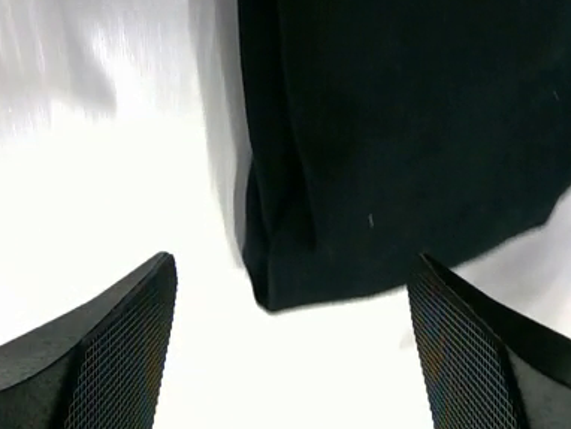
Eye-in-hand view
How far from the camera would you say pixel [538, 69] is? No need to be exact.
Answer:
8 inches
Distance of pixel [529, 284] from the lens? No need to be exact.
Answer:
14 inches
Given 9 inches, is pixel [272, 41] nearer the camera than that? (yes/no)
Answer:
Yes
